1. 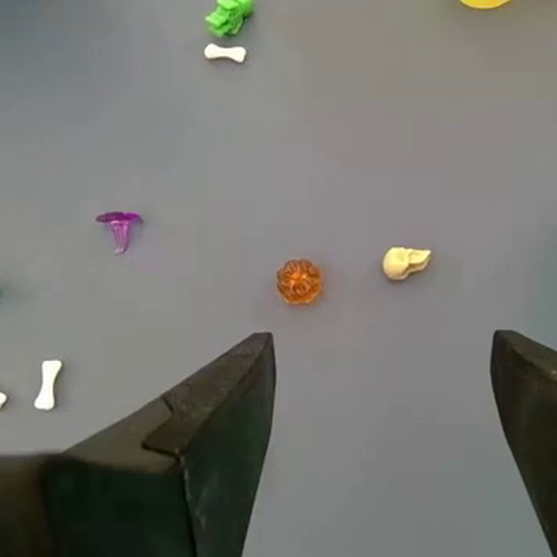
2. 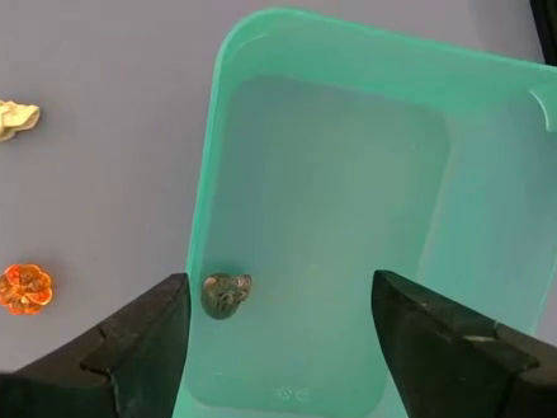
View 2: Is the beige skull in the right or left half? left
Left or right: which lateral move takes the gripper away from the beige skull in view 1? left
